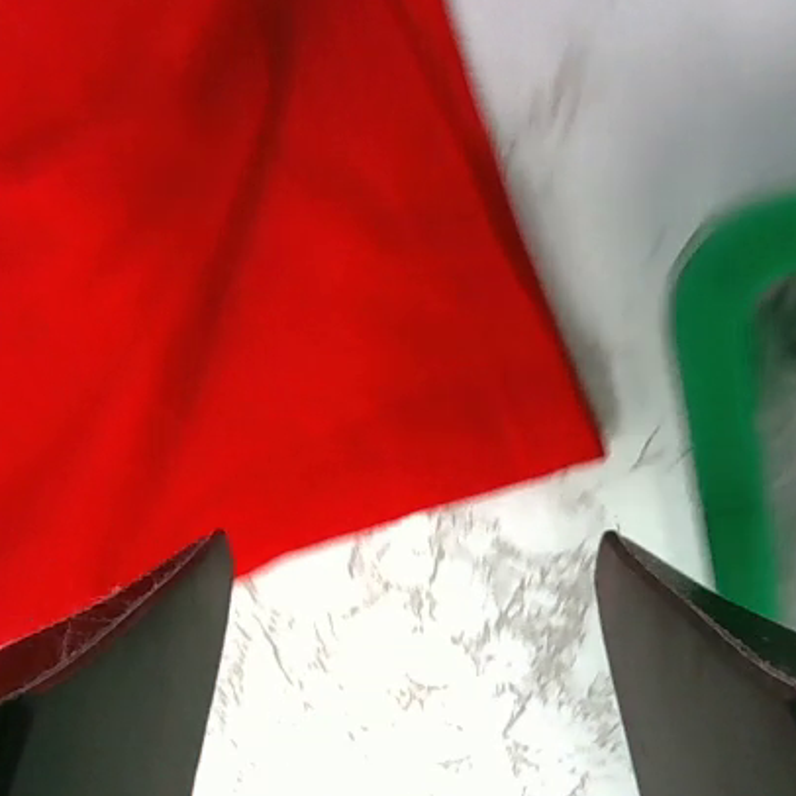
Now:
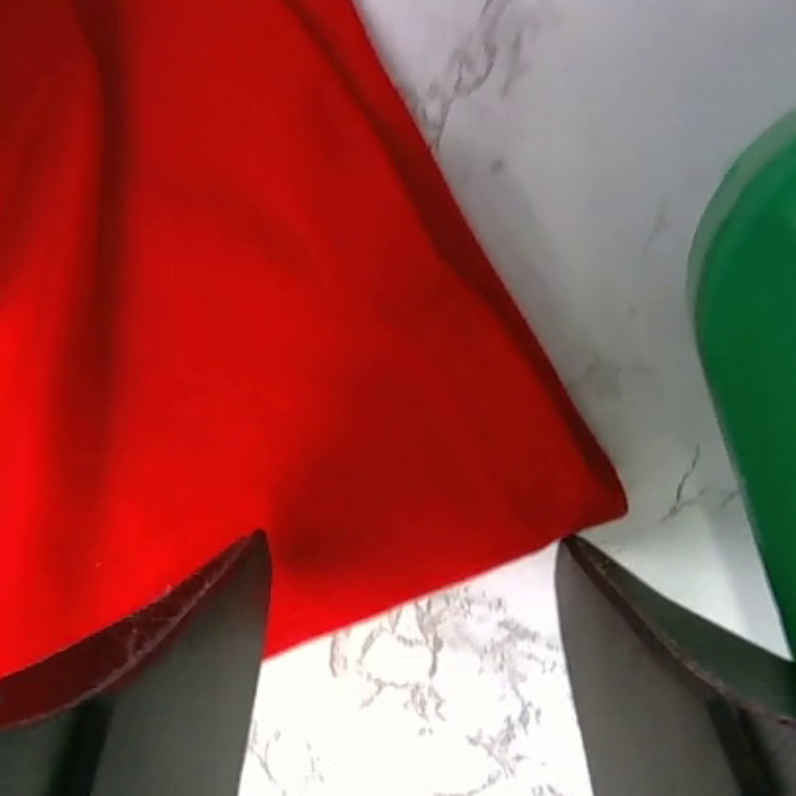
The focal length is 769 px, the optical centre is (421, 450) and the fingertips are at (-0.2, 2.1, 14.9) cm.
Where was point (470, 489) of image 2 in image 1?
[489, 425]
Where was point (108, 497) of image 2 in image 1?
[202, 413]
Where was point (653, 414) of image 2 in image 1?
[633, 387]
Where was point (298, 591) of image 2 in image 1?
[336, 500]
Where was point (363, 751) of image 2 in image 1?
[362, 644]
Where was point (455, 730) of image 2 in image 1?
[442, 630]
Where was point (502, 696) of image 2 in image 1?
[485, 604]
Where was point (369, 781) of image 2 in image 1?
[362, 671]
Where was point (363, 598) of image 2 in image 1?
[390, 507]
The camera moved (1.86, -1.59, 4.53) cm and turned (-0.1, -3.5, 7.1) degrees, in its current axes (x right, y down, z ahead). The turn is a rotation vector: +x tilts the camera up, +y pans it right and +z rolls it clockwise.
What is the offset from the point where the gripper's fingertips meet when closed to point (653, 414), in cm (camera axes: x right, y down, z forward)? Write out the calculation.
In image 1: (633, 387)
Lens distortion: small
Without the rotation = (633, 387) rotated by (0.1, 3.5, -7.1) degrees = (675, 355)
Parallax in y = 355 - 414 = -59 px
Pixels from centre = 355 - 450 = -95 px
Depth = (focal length · move down - pixels from centre · move ahead) / parallax = (769 · (-1.59) - (-95) · 4.53) / (-59) = (-1222.71 - (-430.35)) / (-59) = -792.36 / (-59) = 13.4 cm
Right of the camera = (x - centre x) · depth / focal length = (653 - 421) · 13.4 / 769 = 4.0 cm
Down from the camera = (y - centre y) · depth / focal length = (414 - 450) · 13.4 / 769 = -0.6 cm
Offset = (right, down, depth) - fingertips = (4.0, -0.6, 13.4) - (-0.2, 2.1, 14.9) = (4.2, -2.7, -1.5) cm
Between the fingers? no
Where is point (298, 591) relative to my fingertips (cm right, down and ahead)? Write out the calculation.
In image 1: (336, 500)
Lens distortion: small
Without the rotation = (336, 500) rotated by (0.1, 3.5, -7.1) degrees = (390, 506)
Parallax in x = 390 - 298 = 92 px
Pixels from centre = 390 - 421 = -31 px
Depth = (focal length · move right - pixels from centre · move ahead) / parallax = (769 · 1.86 - (-31) · 4.53) / 92 = (1430.34 - (-140.43)) / 92 = 1570.77 / 92 = 17.1 cm
Right of the camera = (x - centre x) · depth / focal length = (298 - 421) · 17.1 / 769 = -2.7 cm
Down from the camera = (y - centre y) · depth / focal length = (591 - 450) · 17.1 / 769 = 3.1 cm
Offset = (right, down, depth) - fingertips = (-2.7, 3.1, 17.1) - (-0.2, 2.1, 14.9) = (-2.5, 1.0, 2.2) cm
Between the fingers? no
